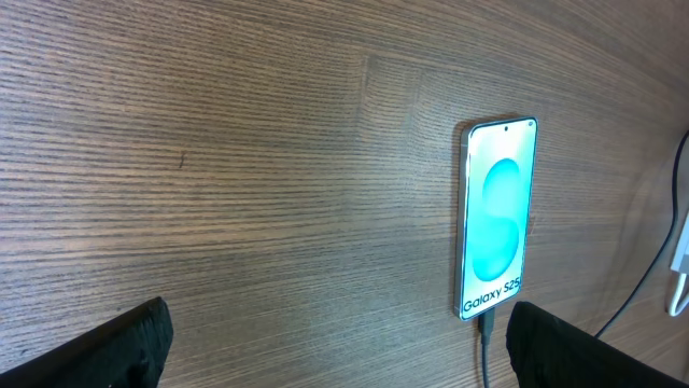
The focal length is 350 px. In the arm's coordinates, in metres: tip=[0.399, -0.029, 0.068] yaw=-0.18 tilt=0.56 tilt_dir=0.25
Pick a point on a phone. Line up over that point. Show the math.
Phone: at (498, 143)
Spot straight below the gripper: (254, 228)
Error right in the image ≈ 0.162 m
Error up in the image ≈ 0.036 m
Image right, in the arm's axes = (cos(yaw), sin(yaw)) = (cos(-0.18), sin(-0.18)) = (0.984, -0.179)
Image up, in the arm's axes = (-sin(yaw), cos(yaw)) = (0.179, 0.984)
Move = error right · image right + error up · image up = 0.162 · (0.984, -0.179) + 0.036 · (0.179, 0.984) = (0.166, 0.006) m
Goal = tip + move = (0.399, -0.029) + (0.166, 0.006) = (0.565, -0.023) m
Length of the move = √(0.166² + 0.006²) = 0.166 m
Lined up before the move (within 0.02 m)? 0.166 ≥ 0.02, so no
